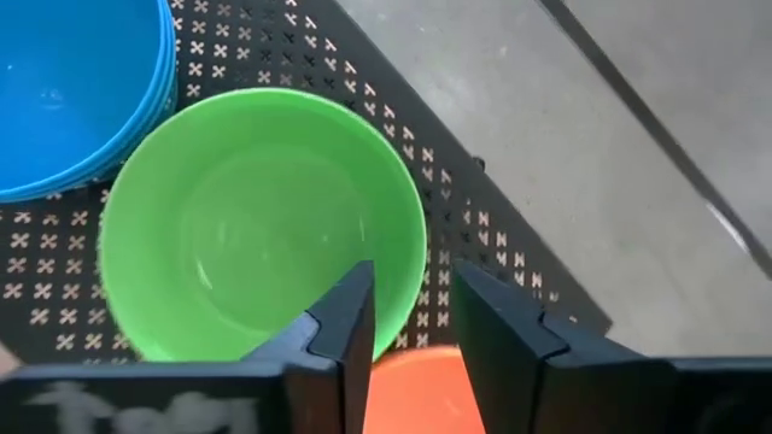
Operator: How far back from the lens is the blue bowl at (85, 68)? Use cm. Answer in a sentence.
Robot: In this image, the depth of the blue bowl at (85, 68) is roughly 18.3 cm.
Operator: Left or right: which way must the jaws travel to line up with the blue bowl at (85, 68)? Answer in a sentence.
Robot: Relative to the gripper, the blue bowl at (85, 68) is on the left.
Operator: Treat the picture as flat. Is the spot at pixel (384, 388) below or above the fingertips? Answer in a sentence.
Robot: In the picture, the spot at pixel (384, 388) is below the fingertips.
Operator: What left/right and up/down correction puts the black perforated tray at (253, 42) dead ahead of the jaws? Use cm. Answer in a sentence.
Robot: Depth aside, aligning with the black perforated tray needs a move of 8.0 cm left and 6.8 cm up.
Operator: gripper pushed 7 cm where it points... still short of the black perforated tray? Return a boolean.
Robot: true
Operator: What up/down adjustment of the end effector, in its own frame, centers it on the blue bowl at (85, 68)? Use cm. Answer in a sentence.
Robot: In the end effector frame, the vertical misalignment between the approach axis and the blue bowl at (85, 68) is 5.6 cm up.
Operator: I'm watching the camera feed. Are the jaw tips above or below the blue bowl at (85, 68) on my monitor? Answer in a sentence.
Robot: In the image, the jaw tips are below the blue bowl at (85, 68).
